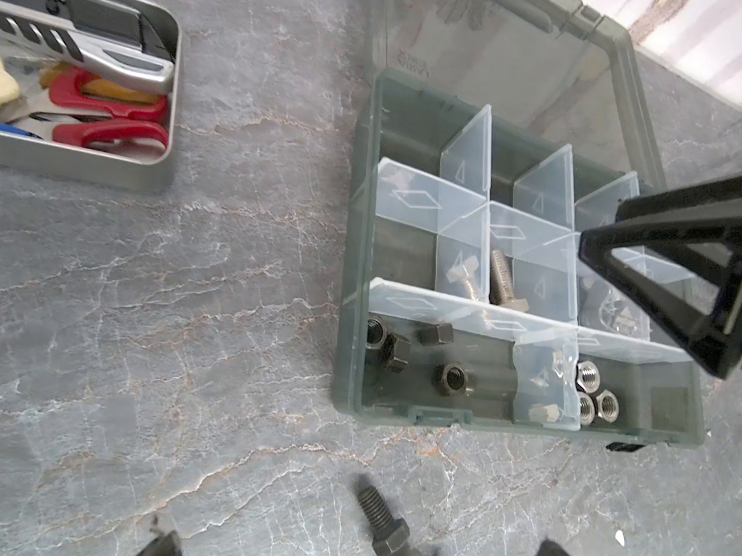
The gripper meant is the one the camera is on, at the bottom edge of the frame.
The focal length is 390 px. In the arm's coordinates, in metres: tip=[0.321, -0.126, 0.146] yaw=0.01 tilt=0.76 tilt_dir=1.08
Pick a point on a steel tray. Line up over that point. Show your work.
Steel tray: at (146, 177)
Going straight down, the gripper lands at: (253, 476)
Gap right in the image ≈ -0.063 m
Gap up in the image ≈ 0.143 m
Image right, in the arm's axes = (cos(yaw), sin(yaw)) = (cos(0.01), sin(0.01)) = (1.000, 0.010)
Image up, in the arm's axes = (-sin(yaw), cos(yaw)) = (-0.010, 1.000)
Move = gap right · image right + gap up · image up = -0.063 · (1.000, 0.010) + 0.143 · (-0.010, 1.000) = (-0.064, 0.142) m
New position = tip + move = (0.321, -0.126) + (-0.064, 0.142) = (0.257, 0.016) m
Distance to move = √((-0.064)² + 0.142²) = 0.156 m
Lined up to begin with (within 0.02 m)? 0.156 ≥ 0.02, so no
